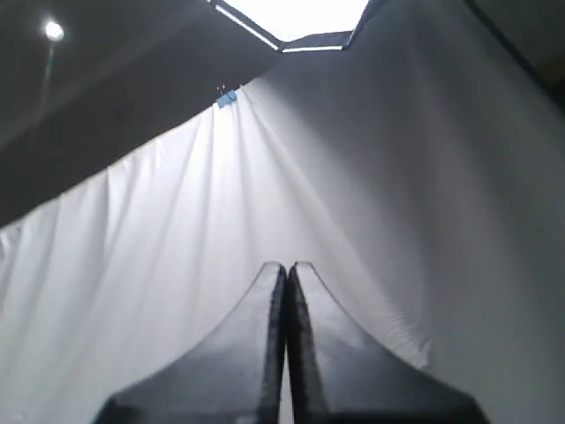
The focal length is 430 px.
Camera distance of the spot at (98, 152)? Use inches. roughly 93.4 in
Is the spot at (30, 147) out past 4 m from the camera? no
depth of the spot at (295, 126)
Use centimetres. roughly 106.1 cm
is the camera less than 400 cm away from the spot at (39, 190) yes
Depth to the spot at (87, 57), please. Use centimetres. roughly 257.4 cm
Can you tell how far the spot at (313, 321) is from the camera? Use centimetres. roughly 8.4 cm
